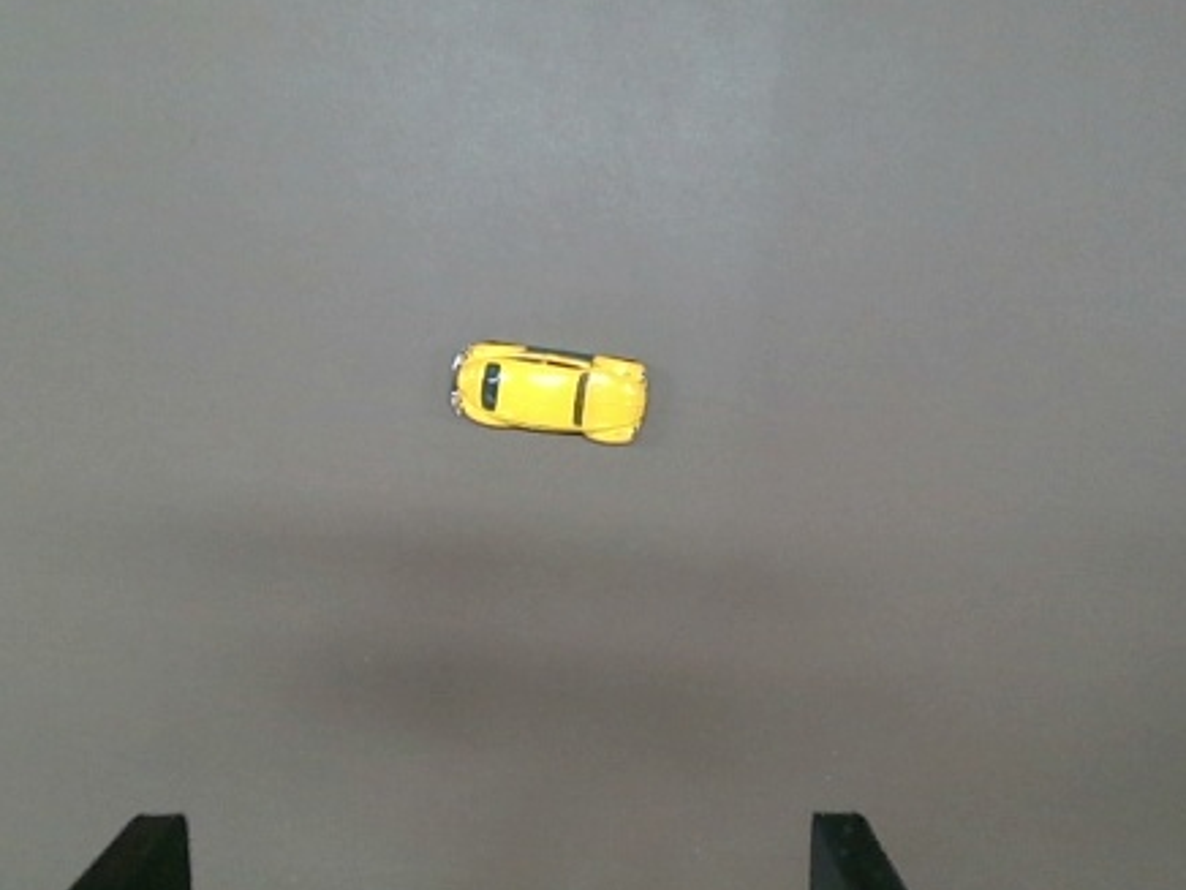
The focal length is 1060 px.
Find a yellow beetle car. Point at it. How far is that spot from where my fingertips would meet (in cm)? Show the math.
Where the fingertips would meet: pixel (502, 835), depth: about 16.4 cm
Yellow beetle car: pixel (510, 385), depth: about 57.7 cm
Ahead = object depth - fingertip depth = 57.7 - 16.4 = 41.3 cm
Right of the fingertips: about -2.2 cm
Down from the fingertips: about -9.0 cm
Distance = sqrt(ahead^2 + right^2 + down^2) = sqrt(41.3^2 + (-2.2)^2 + (-9.0)^2) = 42.3 cm
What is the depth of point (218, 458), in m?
0.61
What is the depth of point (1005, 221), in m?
0.59
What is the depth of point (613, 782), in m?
0.64
